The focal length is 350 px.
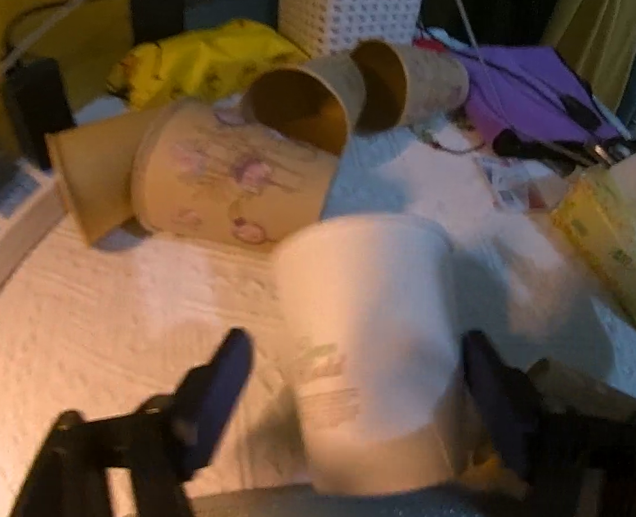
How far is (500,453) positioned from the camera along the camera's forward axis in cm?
6.9

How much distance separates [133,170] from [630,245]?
0.281m

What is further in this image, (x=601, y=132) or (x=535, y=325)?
(x=601, y=132)

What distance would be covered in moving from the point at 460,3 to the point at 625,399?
1.019 ft

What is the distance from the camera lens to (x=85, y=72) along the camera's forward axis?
185mm

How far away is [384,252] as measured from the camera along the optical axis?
3.98 inches

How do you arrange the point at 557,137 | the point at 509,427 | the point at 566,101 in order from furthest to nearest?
the point at 566,101 → the point at 557,137 → the point at 509,427

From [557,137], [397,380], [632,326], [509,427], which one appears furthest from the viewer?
[557,137]

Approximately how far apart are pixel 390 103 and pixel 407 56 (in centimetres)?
3.6

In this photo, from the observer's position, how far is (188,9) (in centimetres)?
24.8

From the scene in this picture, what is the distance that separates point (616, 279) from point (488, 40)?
32.69 inches

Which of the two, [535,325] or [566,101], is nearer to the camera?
[535,325]

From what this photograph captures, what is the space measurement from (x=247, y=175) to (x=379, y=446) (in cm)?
11.2

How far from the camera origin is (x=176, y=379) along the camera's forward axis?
0.139m

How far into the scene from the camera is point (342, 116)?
0.615ft

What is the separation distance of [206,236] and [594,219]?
0.232m

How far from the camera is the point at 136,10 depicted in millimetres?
189

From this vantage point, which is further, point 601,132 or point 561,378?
point 601,132

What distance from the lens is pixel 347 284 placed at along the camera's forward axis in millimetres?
100

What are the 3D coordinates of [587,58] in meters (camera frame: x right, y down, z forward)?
(0.675, -0.513, 0.563)

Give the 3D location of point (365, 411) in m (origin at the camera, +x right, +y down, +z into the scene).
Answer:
(0.012, 0.041, 0.086)

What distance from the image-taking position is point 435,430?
0.273 ft

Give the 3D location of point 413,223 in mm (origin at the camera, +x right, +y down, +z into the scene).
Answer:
(30, -11, 106)
